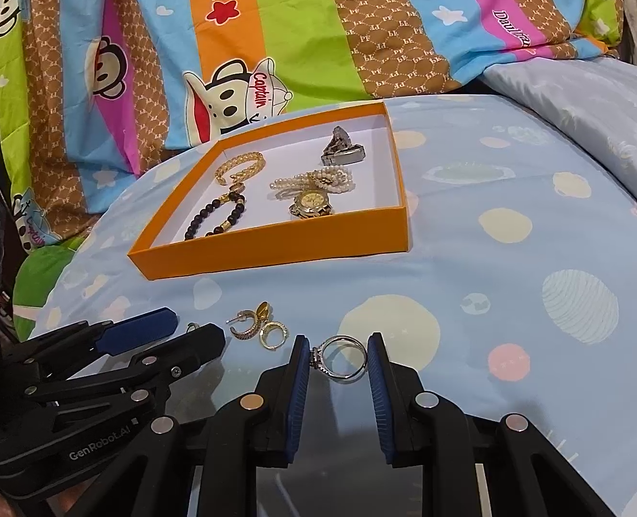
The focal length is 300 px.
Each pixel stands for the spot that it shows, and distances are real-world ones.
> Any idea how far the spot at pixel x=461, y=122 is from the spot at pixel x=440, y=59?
Approximately 18.1 cm
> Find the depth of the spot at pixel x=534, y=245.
Approximately 14.1 cm
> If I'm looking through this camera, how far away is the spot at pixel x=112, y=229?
Approximately 34.5 cm
